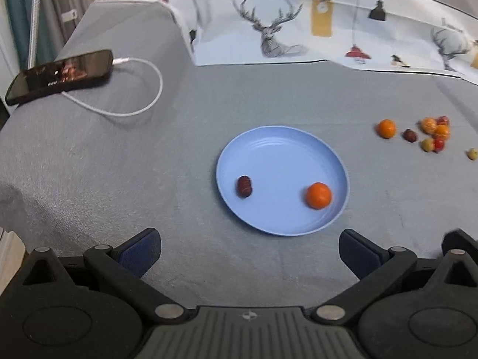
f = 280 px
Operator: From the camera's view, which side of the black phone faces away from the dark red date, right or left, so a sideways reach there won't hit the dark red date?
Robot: left
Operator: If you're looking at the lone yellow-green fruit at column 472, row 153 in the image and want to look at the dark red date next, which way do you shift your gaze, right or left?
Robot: left
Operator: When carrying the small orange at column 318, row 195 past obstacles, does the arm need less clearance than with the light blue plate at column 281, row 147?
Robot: yes
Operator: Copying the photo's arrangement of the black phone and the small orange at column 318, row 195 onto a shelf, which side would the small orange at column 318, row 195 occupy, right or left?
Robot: right
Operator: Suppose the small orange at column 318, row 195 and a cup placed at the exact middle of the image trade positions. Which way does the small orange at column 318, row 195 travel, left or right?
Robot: left
